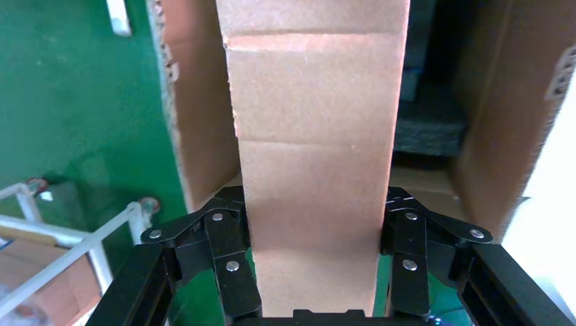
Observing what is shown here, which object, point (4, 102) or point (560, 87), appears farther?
point (4, 102)

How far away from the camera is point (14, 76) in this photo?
136.5 centimetres

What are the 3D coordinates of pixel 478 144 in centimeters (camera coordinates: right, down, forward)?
(19.6, -1.9, 32.6)

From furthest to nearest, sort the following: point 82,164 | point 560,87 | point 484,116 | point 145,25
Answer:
point 82,164
point 145,25
point 484,116
point 560,87

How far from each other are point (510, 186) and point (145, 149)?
137.5 cm

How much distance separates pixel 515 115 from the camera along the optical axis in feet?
0.819

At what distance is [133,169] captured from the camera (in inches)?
56.80

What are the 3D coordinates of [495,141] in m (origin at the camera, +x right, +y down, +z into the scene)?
(0.186, -0.019, 0.284)

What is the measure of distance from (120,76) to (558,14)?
1321 millimetres

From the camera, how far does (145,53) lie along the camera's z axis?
113.7 centimetres

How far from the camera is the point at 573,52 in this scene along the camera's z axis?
188 millimetres

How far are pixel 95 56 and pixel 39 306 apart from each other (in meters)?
0.882

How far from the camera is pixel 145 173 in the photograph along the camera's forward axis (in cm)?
143.4

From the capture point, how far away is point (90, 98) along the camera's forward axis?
4.301ft

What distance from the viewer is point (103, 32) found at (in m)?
1.144

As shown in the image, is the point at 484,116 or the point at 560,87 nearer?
the point at 560,87

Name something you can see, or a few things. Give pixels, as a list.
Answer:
- small box [311,135]

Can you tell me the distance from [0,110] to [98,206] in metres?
0.629
